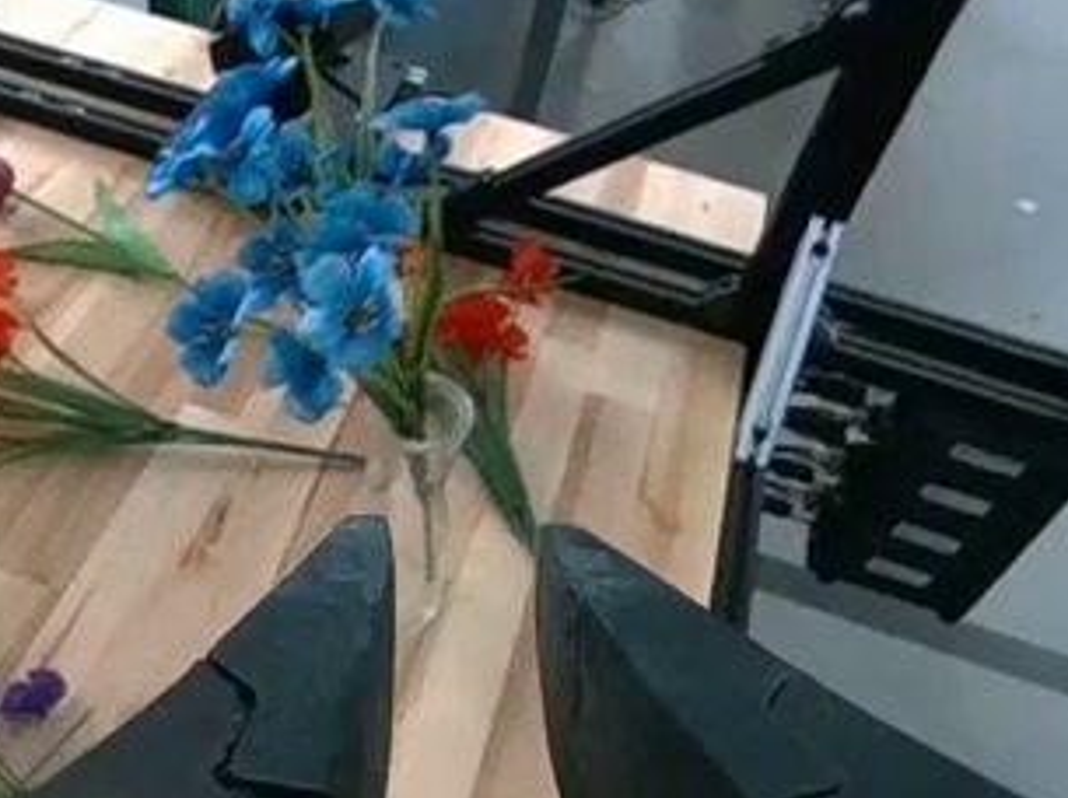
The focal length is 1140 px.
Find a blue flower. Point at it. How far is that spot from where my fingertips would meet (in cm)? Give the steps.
Where the fingertips would meet: at (480, 582), depth: about 11.0 cm
Blue flower: at (348, 323), depth: about 32.4 cm
Forward = object depth - fingertip depth = 32.4 - 11.0 = 21.4 cm
Right of the fingertips: about -1.8 cm
Down from the fingertips: about -3.6 cm
Distance = sqrt(forward^2 + right^2 + down^2) = sqrt(21.4^2 + (-1.8)^2 + (-3.6)^2) = 21.8 cm
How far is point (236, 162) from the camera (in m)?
0.378
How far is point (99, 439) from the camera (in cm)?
63.5
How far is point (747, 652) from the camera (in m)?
0.077
